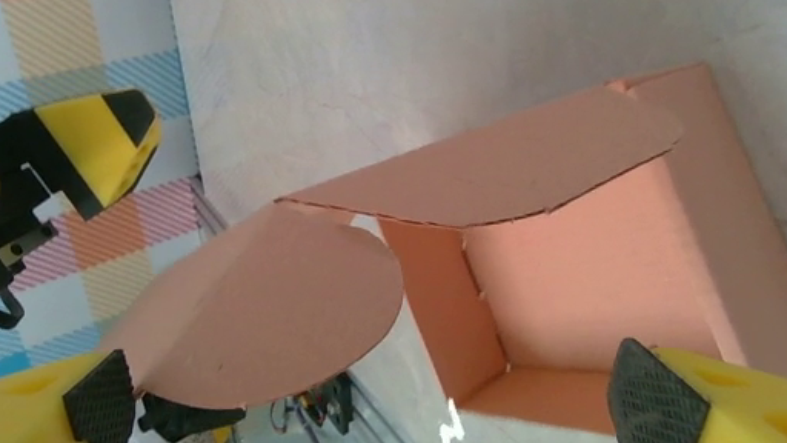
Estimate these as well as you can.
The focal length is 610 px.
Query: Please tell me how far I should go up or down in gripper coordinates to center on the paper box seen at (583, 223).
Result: 5.6cm down
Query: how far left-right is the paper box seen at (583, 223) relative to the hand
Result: 8.3cm to the right
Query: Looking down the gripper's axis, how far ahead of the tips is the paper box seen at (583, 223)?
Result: 13.0cm
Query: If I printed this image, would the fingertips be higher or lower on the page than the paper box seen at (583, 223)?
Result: lower
